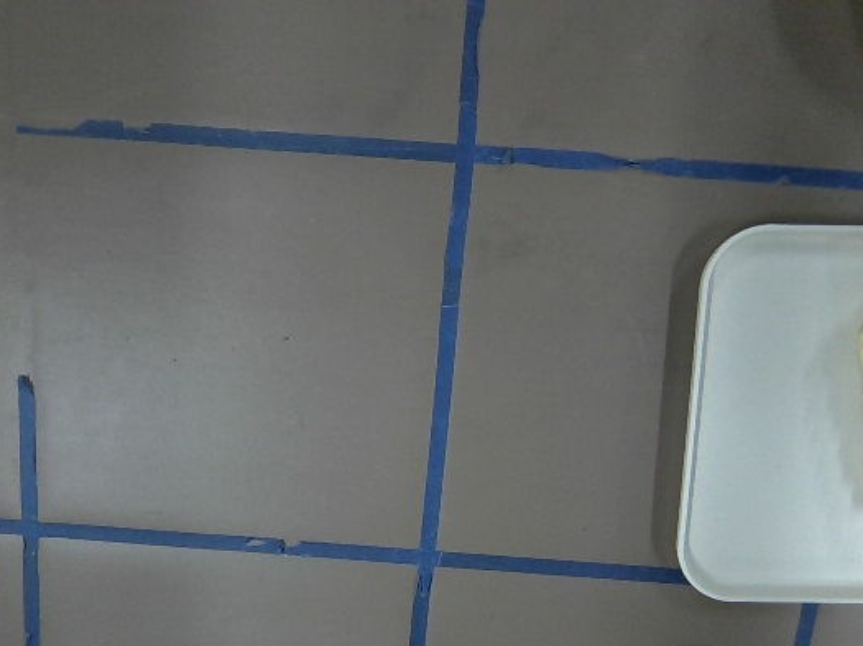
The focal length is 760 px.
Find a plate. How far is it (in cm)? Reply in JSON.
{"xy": [783, 518], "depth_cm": 45.6}
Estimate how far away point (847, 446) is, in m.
0.45
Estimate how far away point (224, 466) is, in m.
0.46
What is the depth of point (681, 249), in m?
0.43
